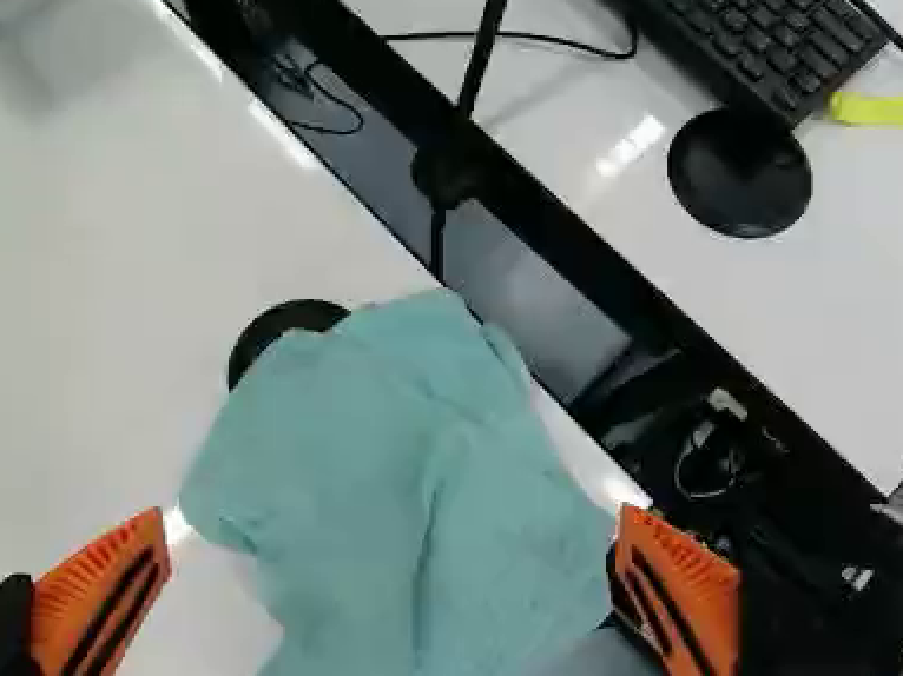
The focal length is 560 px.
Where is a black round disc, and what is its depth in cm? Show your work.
Location: (739, 173)
Endpoints: (670, 173), (809, 173)
Size in the image = 809 − 670 = 139 px
Actual size ≈ 8.9 cm
Depth = focal length × actual size / size in the image = 560 × 8.9 / 139 = 35.9 cm
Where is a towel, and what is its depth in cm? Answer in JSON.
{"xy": [378, 458], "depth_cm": 29.5}
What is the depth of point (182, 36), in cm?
37.6
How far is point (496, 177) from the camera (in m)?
0.365
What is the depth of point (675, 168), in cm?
35.0
